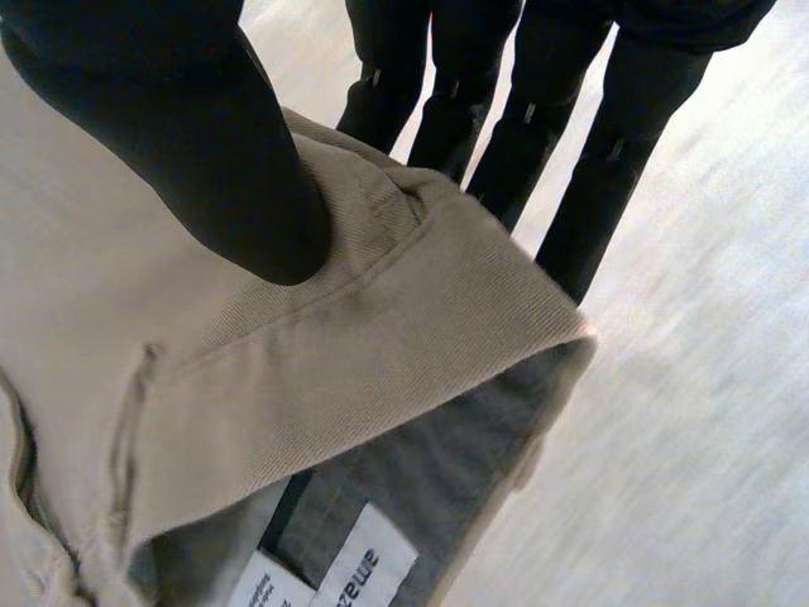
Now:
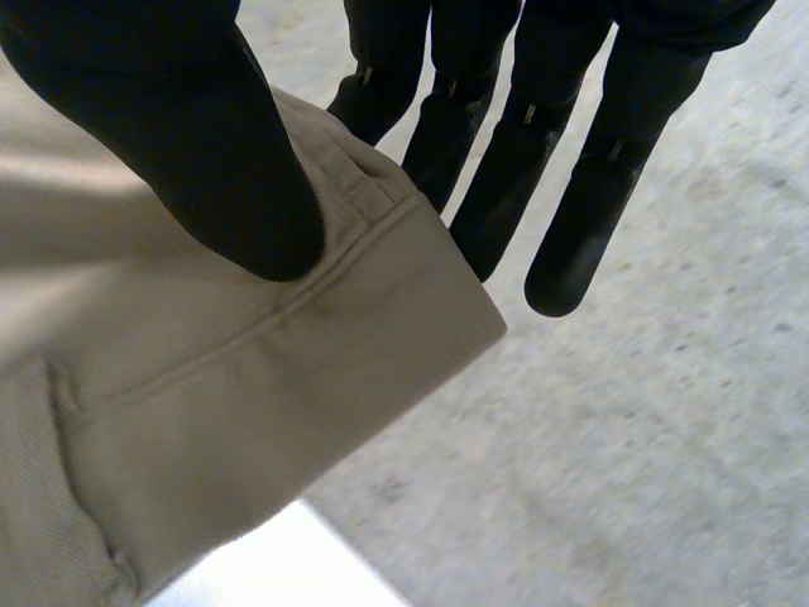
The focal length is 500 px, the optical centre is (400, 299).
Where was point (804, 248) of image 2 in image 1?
[675, 457]
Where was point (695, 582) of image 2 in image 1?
out of view
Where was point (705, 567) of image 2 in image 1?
out of view
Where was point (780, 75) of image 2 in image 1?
[634, 288]
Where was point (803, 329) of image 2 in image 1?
[685, 547]
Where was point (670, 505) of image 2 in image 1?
out of view
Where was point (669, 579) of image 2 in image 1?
out of view
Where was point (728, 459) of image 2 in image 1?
out of view
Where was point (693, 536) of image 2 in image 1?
out of view
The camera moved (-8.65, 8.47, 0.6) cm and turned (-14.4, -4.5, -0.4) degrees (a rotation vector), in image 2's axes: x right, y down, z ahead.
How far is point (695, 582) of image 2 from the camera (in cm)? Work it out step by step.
Match in image 1: out of view, so can't triangulate
Depth by eye ~ 45.7 cm
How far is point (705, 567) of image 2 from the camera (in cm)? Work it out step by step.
Match in image 1: out of view, so can't triangulate
Depth by eye ~ 45.7 cm
